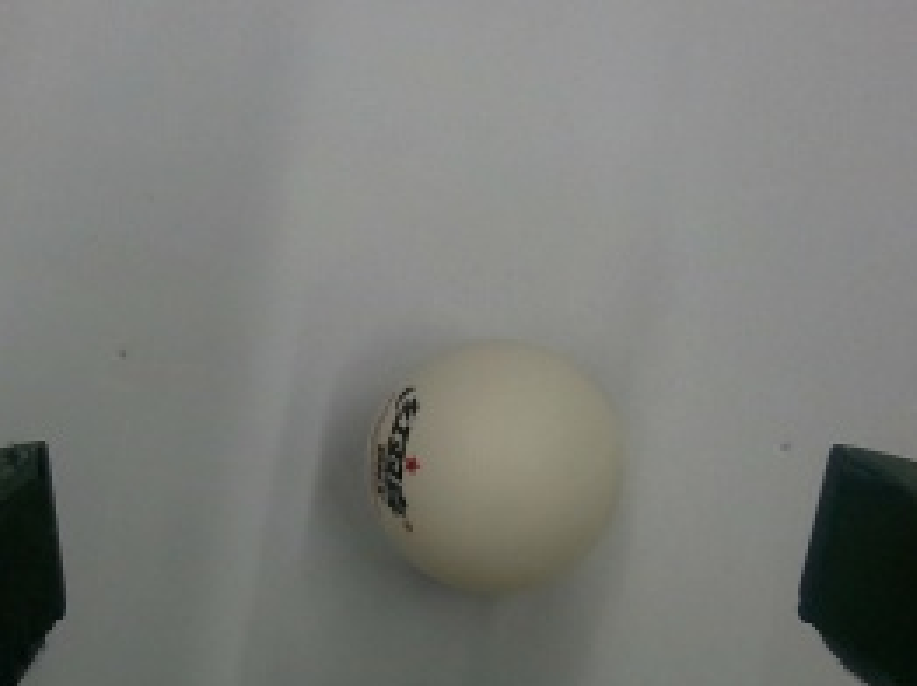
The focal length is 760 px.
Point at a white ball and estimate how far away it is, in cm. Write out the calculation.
Pixel: (495, 446)
Edge pixels: (493, 344), (493, 593)
Span in the image = 593 - 344 = 249 px
Real span: about 3.7 cm
Distance from the camera = focal length * real span / span in the image = 760 * 3.7 / 249 = 11.3 cm
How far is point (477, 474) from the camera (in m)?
0.106
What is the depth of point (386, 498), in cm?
11.5
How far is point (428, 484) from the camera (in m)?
0.109
